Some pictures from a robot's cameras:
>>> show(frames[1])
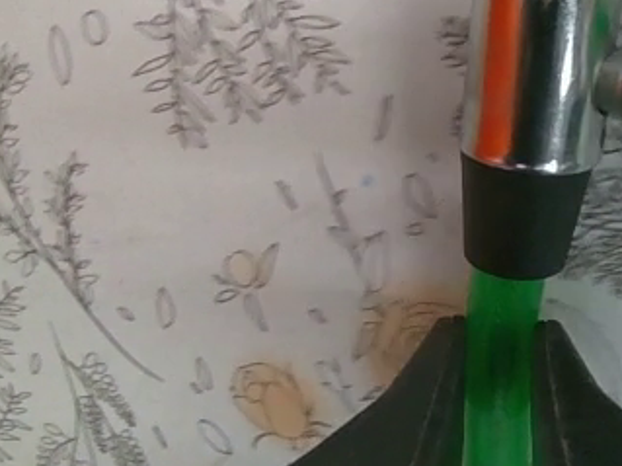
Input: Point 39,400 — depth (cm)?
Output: 22.1
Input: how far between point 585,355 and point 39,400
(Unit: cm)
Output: 13.7
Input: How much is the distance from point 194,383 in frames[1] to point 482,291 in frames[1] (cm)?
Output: 8.6
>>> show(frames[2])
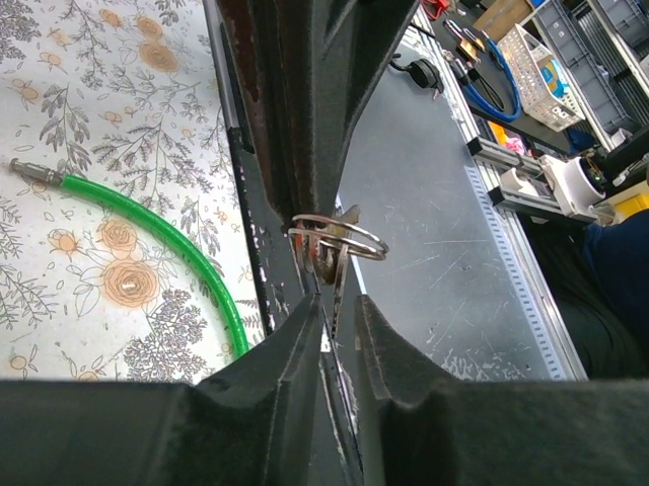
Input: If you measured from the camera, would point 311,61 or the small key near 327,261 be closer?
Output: point 311,61
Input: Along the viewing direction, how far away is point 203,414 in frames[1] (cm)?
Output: 19.5
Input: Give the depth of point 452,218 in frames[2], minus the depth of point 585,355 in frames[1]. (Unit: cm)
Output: 53.1
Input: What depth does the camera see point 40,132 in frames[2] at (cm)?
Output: 35.7
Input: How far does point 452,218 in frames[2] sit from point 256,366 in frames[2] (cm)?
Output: 63.0
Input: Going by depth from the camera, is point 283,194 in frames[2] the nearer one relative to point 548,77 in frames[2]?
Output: Yes
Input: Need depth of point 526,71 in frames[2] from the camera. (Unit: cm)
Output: 121.8
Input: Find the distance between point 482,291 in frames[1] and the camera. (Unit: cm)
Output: 12.9
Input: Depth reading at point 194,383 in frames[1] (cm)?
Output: 19.4
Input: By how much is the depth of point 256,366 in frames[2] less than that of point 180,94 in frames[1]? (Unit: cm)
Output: 8.7
